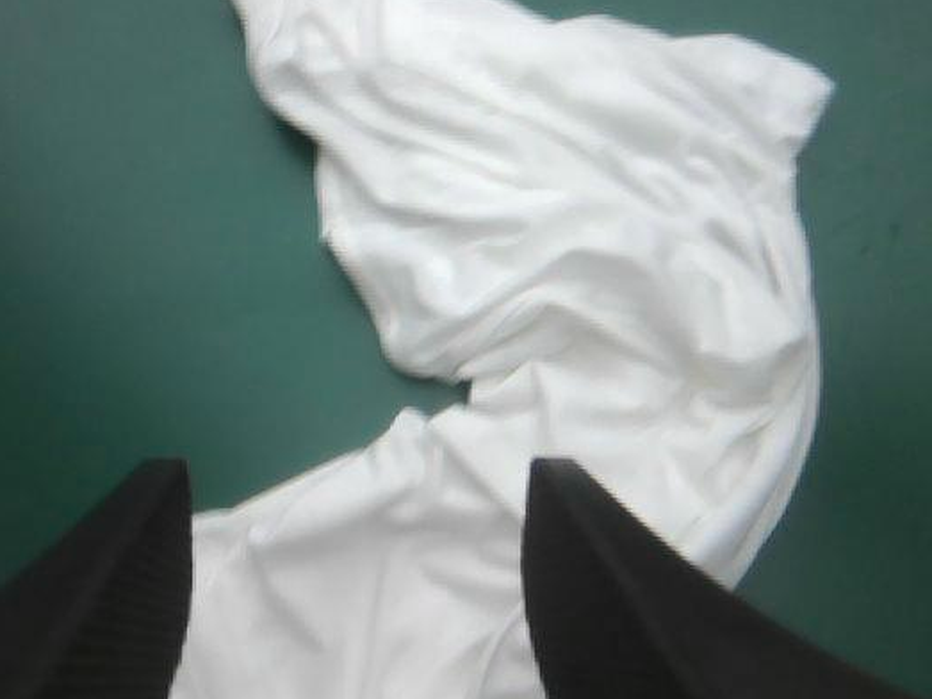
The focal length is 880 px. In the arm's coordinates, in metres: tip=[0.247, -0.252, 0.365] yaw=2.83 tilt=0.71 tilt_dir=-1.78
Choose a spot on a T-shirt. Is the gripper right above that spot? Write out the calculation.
T-shirt: pixel (576, 314)
Where the gripper would land: (424, 575)
Error right in the picture ≈ 0.078 m
Error up in the picture ≈ 0.112 m
Picture right, in the arm's axes = (cos(yaw), sin(yaw)) = (cos(2.83), sin(2.83)) = (-0.952, 0.307)
Picture up, in the arm's axes = (-sin(yaw), cos(yaw)) = (-0.307, -0.952)
Move = error right * picture right + error up * picture up = 0.078 * (-0.952, 0.307) + 0.112 * (-0.307, -0.952) = (-0.109, -0.083) m
Target = tip + move = (0.247, -0.252) + (-0.109, -0.083) = (0.138, -0.335) m
Distance to move = sqrt((-0.109)^2 + (-0.083)^2) = 0.137 m
Lined up (within 0.02 m)? 0.137 >= 0.02, so no
